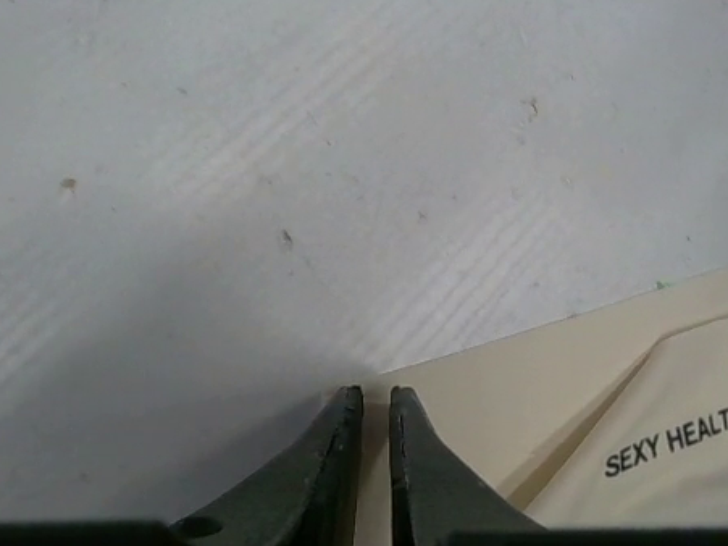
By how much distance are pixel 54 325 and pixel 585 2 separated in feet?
0.504

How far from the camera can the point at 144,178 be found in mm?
136

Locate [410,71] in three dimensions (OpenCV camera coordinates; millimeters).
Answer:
(12, -49, 154)

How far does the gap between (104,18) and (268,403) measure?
0.088 meters

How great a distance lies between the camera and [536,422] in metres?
0.167

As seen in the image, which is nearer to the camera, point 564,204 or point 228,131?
point 228,131

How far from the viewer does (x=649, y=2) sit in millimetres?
176

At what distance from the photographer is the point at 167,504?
0.139 meters

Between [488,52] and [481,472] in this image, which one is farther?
[488,52]

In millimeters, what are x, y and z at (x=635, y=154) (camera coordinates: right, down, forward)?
(78, -34, 176)

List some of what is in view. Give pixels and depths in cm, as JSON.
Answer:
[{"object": "waistband", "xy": [725, 386], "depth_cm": 18.6}]

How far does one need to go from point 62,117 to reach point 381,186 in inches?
2.71

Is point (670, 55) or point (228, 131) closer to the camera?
point (228, 131)

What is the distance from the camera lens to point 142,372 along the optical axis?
0.137 metres

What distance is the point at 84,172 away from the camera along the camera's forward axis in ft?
0.434

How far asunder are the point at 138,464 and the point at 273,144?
0.247 ft

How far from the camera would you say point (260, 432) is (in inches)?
5.71

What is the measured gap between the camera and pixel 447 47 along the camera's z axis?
0.156 metres
